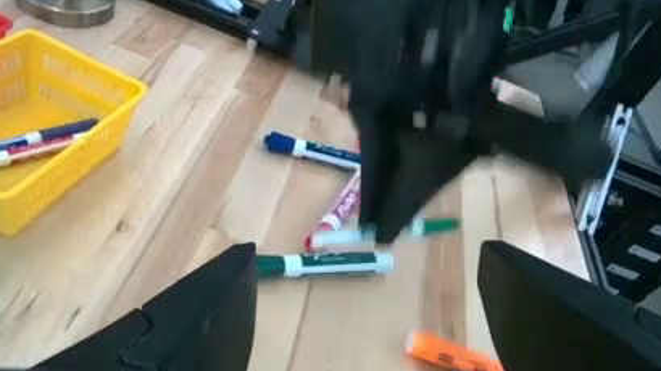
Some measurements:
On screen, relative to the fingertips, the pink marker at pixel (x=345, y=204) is higher.
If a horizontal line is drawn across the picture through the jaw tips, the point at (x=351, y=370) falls below it.
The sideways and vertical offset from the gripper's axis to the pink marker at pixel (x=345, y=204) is 0.006 m to the right and 0.122 m down.
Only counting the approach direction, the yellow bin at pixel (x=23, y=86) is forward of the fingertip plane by 0.330 m.
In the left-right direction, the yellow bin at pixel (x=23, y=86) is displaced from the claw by 0.260 m to the left.
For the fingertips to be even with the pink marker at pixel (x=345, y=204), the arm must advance 0.325 m.
